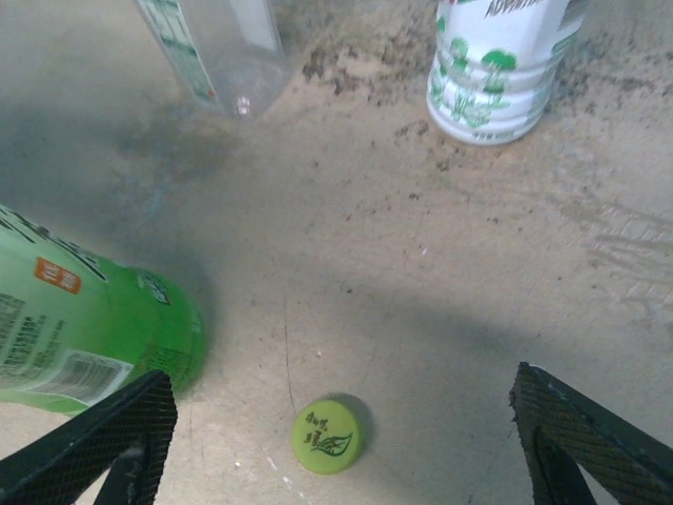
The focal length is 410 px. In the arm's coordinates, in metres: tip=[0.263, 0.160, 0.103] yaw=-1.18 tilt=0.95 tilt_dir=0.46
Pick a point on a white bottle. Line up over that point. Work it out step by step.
White bottle: pixel (506, 63)
Where the gripper would land: (366, 421)
Gap right in the image ≈ 0.070 m
Gap up in the image ≈ 0.142 m
Image right, in the arm's axes = (cos(yaw), sin(yaw)) = (cos(-1.18), sin(-1.18)) = (0.381, -0.925)
Image up, in the arm's axes = (-sin(yaw), cos(yaw)) = (0.925, 0.381)
Move = gap right × image right + gap up × image up = 0.070 × (0.381, -0.925) + 0.142 × (0.925, 0.381) = (0.158, -0.011) m
Goal = tip + move = (0.263, 0.160) + (0.158, -0.011) = (0.421, 0.149) m
Distance to move = √(0.158² + (-0.011)²) = 0.158 m
Lined up to begin with (within 0.02 m)? 0.158 ≥ 0.02, so no
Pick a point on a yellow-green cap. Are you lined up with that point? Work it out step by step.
Yellow-green cap: pixel (327, 435)
Where the gripper would land: (366, 421)
Gap right in the image ≈ -0.016 m
Gap up in the image ≈ -0.005 m
Image right, in the arm's axes = (cos(yaw), sin(yaw)) = (cos(-1.18), sin(-1.18)) = (0.381, -0.925)
Image up, in the arm's axes = (-sin(yaw), cos(yaw)) = (0.925, 0.381)
Move = gap right × image right + gap up × image up = -0.016 × (0.381, -0.925) + (-0.005) × (0.925, 0.381) = (-0.011, 0.013) m
Goal = tip + move = (0.263, 0.160) + (-0.011, 0.013) = (0.252, 0.173) m
Distance to move = √((-0.011)² + 0.013²) = 0.017 m
Lined up (within 0.02 m)? 0.017 < 0.02, so yes
